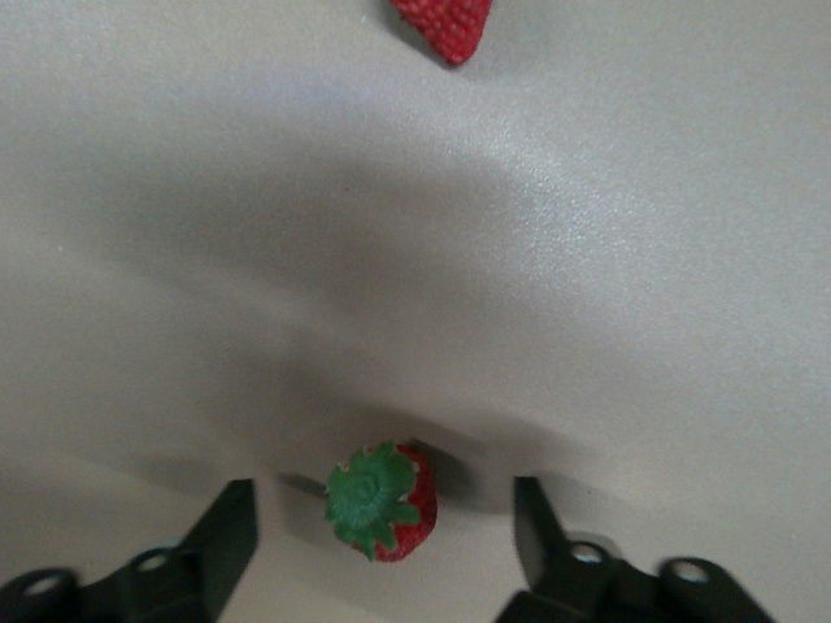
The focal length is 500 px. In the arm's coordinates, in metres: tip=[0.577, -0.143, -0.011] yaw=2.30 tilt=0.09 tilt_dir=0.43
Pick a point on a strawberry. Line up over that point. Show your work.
Strawberry: pixel (384, 502)
Where the gripper would land: (385, 496)
Error right in the picture ≈ 0.002 m
Error up in the picture ≈ 0.016 m
Picture right, in the arm's axes = (cos(yaw), sin(yaw)) = (cos(2.30), sin(2.30)) = (-0.666, 0.746)
Picture up, in the arm's axes = (-sin(yaw), cos(yaw)) = (-0.746, -0.666)
Move = error right × picture right + error up × picture up = 0.002 × (-0.666, 0.746) + 0.016 × (-0.746, -0.666) = (-0.013, -0.009) m
Target = tip + move = (0.577, -0.143) + (-0.013, -0.009) = (0.564, -0.152) m
Length of the move = √((-0.013)² + (-0.009)²) = 0.016 m
Lined up already (within 0.02 m)? 0.016 < 0.02, so yes
